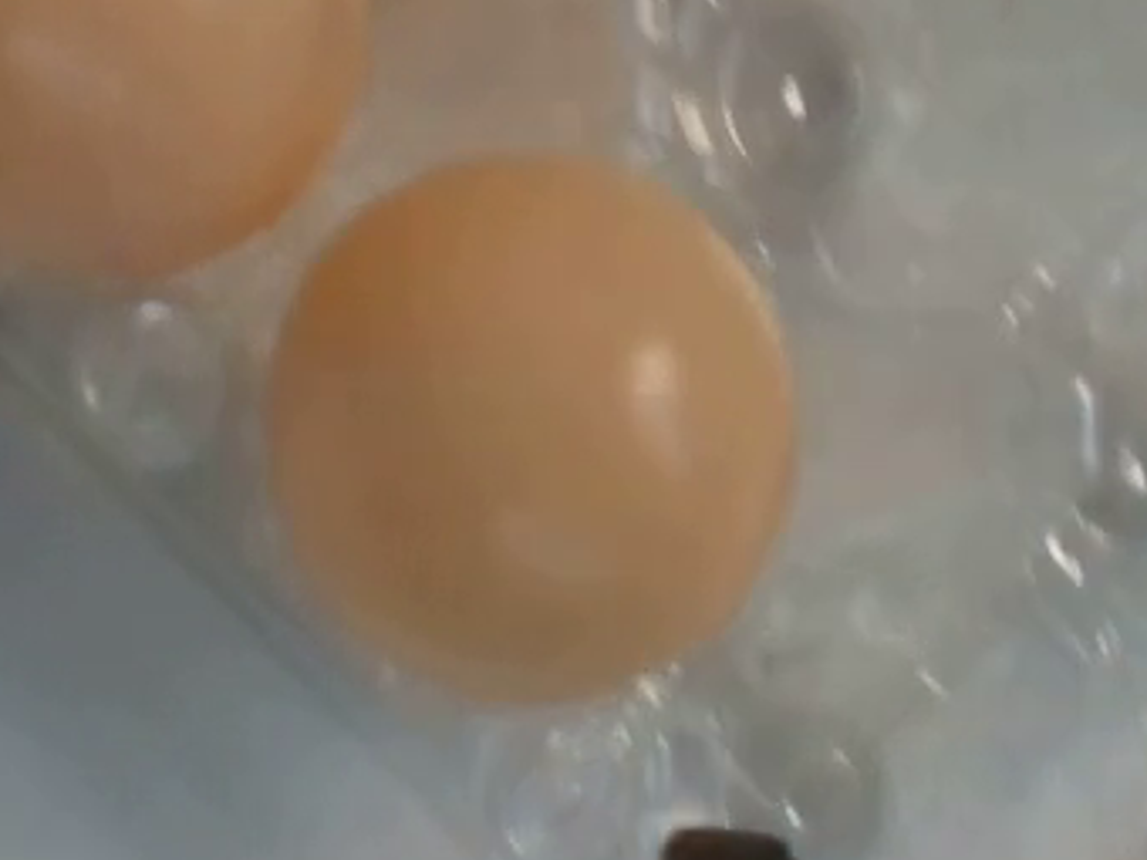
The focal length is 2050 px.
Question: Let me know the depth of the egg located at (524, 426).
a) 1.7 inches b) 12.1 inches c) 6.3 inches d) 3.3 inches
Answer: c) 6.3 inches

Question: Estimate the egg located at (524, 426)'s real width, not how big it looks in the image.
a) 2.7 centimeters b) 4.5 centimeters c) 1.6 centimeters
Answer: b) 4.5 centimeters

